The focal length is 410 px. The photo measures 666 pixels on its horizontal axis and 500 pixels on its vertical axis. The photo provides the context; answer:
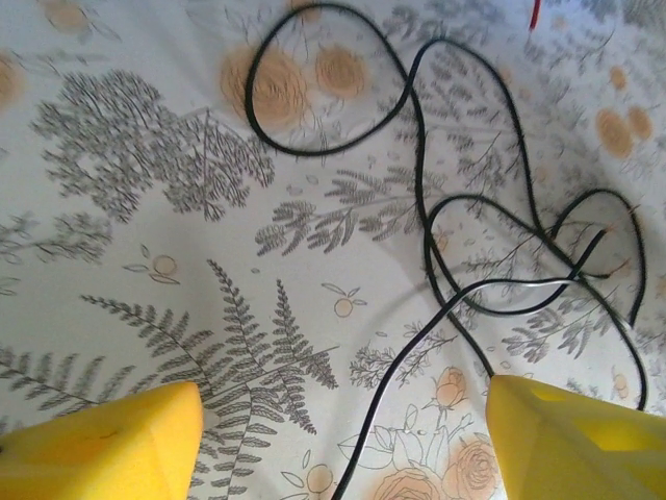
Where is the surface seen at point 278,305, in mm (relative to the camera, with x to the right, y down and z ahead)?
(-23, 22, 163)

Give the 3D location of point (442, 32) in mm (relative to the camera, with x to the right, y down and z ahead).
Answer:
(63, -130, 239)

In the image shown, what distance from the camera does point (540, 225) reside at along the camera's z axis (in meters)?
0.23

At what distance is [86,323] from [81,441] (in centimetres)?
7.2

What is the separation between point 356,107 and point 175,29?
0.285 ft

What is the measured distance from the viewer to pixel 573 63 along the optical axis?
29.2 cm

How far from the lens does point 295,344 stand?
0.16 meters

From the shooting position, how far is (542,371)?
0.704 ft

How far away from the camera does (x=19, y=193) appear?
0.440 ft

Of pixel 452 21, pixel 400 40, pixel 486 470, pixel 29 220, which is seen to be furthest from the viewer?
pixel 452 21

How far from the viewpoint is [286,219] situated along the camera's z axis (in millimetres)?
172

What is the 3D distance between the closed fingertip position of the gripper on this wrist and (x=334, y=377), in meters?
0.07

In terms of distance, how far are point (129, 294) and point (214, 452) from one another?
0.06 m

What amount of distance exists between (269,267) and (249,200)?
1.13 inches

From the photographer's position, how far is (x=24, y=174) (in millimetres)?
136

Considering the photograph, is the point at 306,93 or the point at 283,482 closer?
the point at 283,482

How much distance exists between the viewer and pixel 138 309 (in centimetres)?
14.2

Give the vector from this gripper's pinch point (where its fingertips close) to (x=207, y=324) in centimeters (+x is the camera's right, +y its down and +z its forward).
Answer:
(-5.0, -0.7, 5.6)

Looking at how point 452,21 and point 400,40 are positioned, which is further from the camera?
point 452,21

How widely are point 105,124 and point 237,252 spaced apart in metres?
0.07

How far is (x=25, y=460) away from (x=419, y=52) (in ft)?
0.79

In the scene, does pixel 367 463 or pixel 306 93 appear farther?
pixel 306 93

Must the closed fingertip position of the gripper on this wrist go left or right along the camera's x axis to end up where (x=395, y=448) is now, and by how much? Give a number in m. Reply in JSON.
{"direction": "right", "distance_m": 0.023}

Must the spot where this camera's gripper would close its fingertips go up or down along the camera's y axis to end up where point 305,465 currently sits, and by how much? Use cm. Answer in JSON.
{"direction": "down", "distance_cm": 4.7}

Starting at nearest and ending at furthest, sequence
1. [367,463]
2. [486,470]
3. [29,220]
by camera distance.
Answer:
[29,220] → [367,463] → [486,470]

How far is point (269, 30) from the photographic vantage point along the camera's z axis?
18.9 cm

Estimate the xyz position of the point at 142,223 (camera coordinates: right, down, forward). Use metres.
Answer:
(-0.071, -0.010, 0.148)
